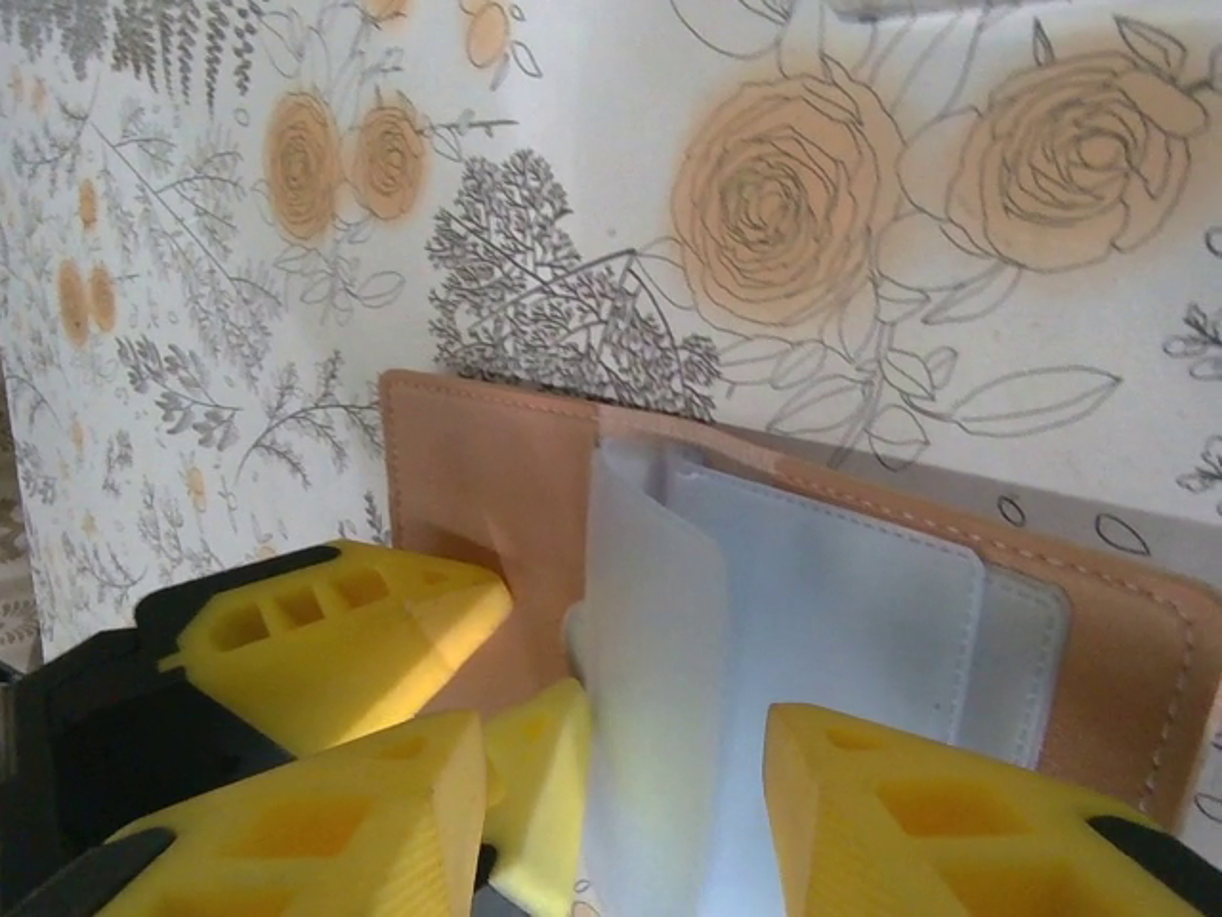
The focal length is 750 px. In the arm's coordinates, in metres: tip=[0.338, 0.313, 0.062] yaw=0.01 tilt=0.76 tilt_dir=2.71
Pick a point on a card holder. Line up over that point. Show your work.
Card holder: pixel (846, 619)
Spot straight below the gripper: (791, 639)
Offset right in the picture ≈ 0.010 m
Offset up in the picture ≈ 0.006 m
Picture right, in the arm's axes = (cos(yaw), sin(yaw)) = (cos(0.01), sin(0.01)) = (1.000, 0.010)
Picture up, in the arm's axes = (-sin(yaw), cos(yaw)) = (-0.010, 1.000)
Move = offset right · picture right + offset up · picture up = 0.010 · (1.000, 0.010) + 0.006 · (-0.010, 1.000) = (0.010, 0.006) m
Goal = tip + move = (0.338, 0.313) + (0.010, 0.006) = (0.348, 0.319) m
Distance to move = √(0.010² + 0.006²) = 0.012 m
Lined up to begin with (within 0.02 m)? 0.012 < 0.02, so yes
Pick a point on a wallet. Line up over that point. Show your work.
Wallet: pixel (697, 572)
Spot straight below the gripper: (791, 639)
Offset right in the picture ≈ -0.011 m
Offset up in the picture ≈ 0.013 m
Picture right, in the arm's axes = (cos(yaw), sin(yaw)) = (cos(0.01), sin(0.01)) = (1.000, 0.010)
Picture up, in the arm's axes = (-sin(yaw), cos(yaw)) = (-0.010, 1.000)
Move = offset right · picture right + offset up · picture up = -0.011 · (1.000, 0.010) + 0.013 · (-0.010, 1.000) = (-0.011, 0.013) m
Goal = tip + move = (0.338, 0.313) + (-0.011, 0.013) = (0.327, 0.326) m
Distance to move = √((-0.011)² + 0.013²) = 0.017 m
Lined up to begin with (within 0.02 m)? 0.017 < 0.02, so yes
